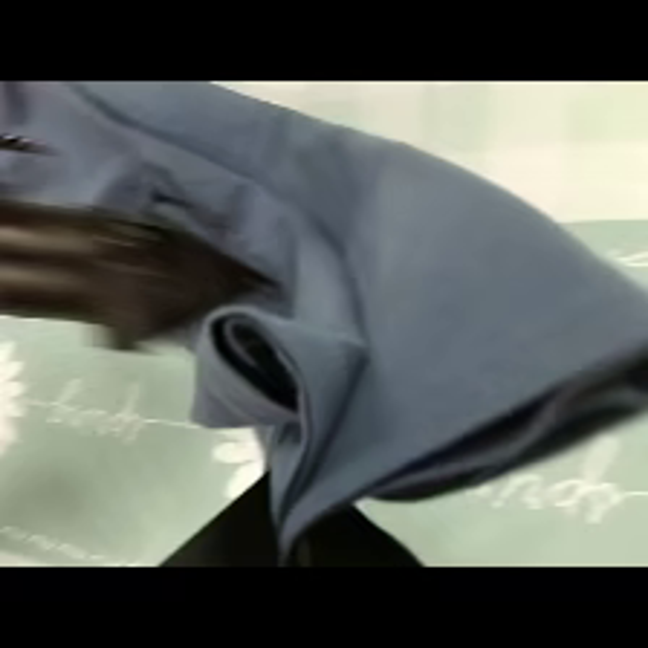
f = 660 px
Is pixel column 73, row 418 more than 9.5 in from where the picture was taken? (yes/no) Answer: yes
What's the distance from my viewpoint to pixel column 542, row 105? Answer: Approximately 35.8 cm.
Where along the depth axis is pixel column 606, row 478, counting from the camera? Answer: Depth: 33.7 cm.
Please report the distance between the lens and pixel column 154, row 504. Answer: About 48.7 cm.
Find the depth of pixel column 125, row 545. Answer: Close to 50.0 cm.
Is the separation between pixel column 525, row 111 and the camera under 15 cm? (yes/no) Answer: no
